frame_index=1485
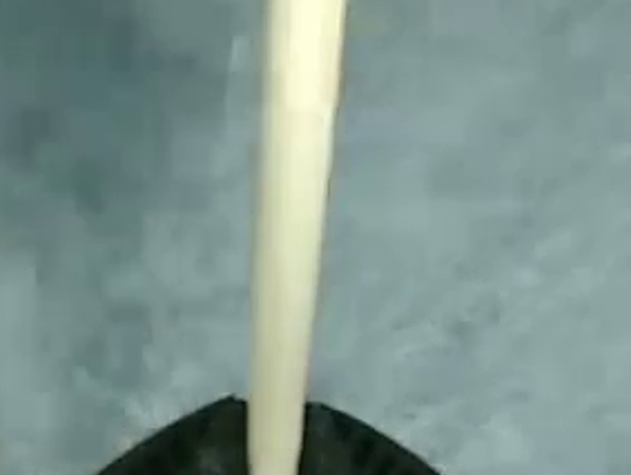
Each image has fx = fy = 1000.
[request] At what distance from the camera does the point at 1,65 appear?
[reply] 14.4 centimetres
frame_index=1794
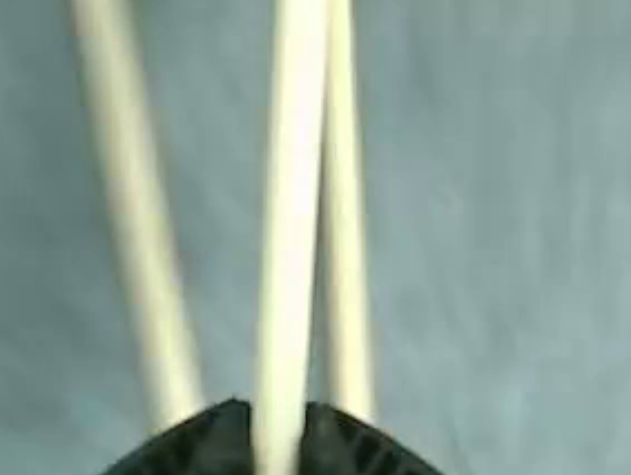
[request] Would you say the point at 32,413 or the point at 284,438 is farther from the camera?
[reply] The point at 32,413
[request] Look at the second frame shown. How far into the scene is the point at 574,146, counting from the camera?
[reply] 16.9 centimetres
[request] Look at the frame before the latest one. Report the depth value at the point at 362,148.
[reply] 15.1 centimetres
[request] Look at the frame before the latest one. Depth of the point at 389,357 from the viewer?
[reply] 16.5 centimetres
